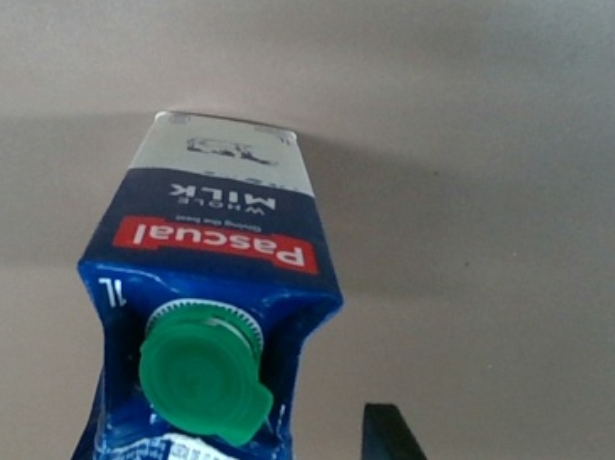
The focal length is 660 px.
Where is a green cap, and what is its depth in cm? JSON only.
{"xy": [204, 371], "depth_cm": 16.2}
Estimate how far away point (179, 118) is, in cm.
33.2
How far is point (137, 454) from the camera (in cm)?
17.3
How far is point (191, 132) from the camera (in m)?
0.307
